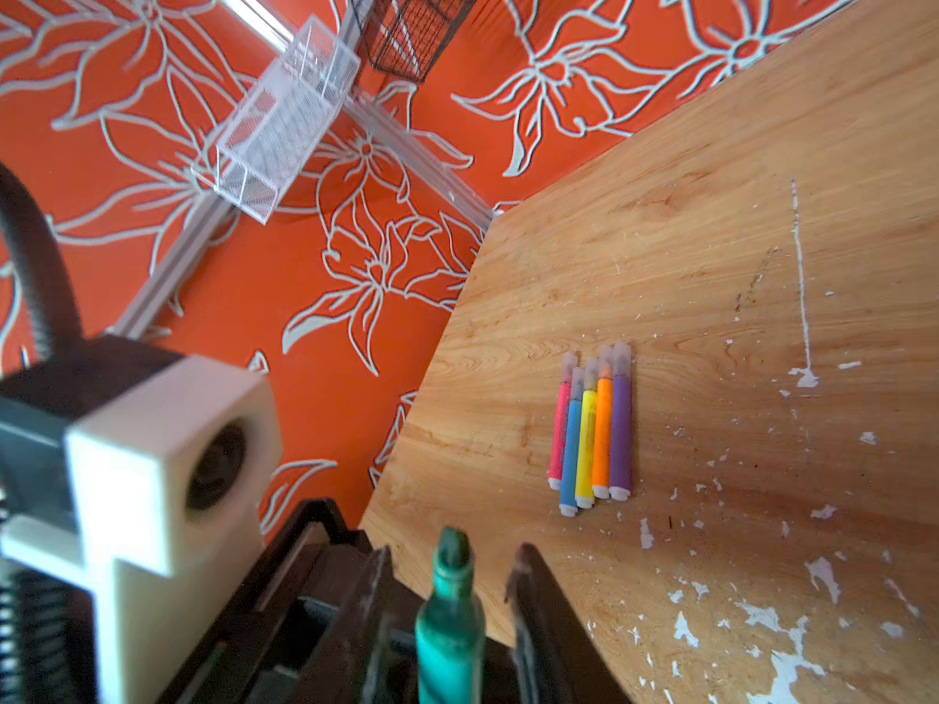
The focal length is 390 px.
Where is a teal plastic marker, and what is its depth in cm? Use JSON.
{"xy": [449, 619], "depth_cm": 8.2}
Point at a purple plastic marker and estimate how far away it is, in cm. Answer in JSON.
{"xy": [621, 353], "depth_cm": 36.7}
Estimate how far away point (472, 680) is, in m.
0.085
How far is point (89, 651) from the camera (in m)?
0.101
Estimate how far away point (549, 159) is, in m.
0.694
